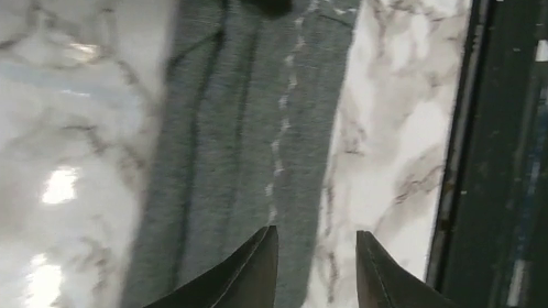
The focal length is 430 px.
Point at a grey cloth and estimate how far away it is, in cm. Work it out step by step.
Pixel: (254, 79)
Edge pixels: (158, 147), (322, 177)
Apparent size = √((322 − 158)² + (177 − 147)²) = 167 px
Physical size ≈ 8.6 cm
Depth = focal length × physical size ÷ apparent size = 430 × 8.6 ÷ 167 = 22.1 cm
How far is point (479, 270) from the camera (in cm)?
30.7
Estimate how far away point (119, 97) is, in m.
0.202
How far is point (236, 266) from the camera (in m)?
0.107
